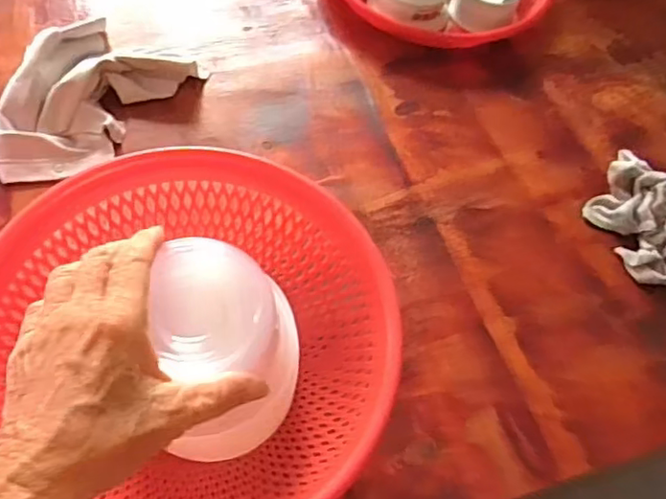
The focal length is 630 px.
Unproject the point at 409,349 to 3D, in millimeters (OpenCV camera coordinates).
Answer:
(58, 75, 489)

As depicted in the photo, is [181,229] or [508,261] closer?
[181,229]

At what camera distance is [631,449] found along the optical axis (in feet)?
1.52

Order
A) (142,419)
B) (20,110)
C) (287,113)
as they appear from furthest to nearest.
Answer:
(287,113) > (20,110) > (142,419)

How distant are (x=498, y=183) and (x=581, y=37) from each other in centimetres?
23.1

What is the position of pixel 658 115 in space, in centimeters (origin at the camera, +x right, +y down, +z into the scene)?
(31.9, -13.3, 63.4)

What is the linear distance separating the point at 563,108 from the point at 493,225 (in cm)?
16.9

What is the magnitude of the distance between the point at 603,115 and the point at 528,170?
4.69 inches

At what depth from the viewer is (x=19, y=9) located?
607 millimetres

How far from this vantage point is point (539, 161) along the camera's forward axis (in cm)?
59.1

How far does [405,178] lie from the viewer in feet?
1.83

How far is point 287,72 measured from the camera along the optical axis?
0.60 metres

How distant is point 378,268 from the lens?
404mm

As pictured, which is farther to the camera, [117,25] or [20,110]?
[117,25]

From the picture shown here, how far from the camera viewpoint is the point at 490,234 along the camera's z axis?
54.4 cm

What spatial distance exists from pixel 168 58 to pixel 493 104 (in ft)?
1.03

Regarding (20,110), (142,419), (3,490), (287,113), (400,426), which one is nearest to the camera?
(3,490)

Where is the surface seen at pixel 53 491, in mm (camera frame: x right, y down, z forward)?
(-111, 96, 246)

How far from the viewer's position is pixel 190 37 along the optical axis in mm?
617

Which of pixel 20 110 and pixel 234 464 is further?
pixel 20 110

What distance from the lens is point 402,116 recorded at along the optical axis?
60.5 cm

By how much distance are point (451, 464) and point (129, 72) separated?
0.43 meters

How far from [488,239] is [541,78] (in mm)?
212
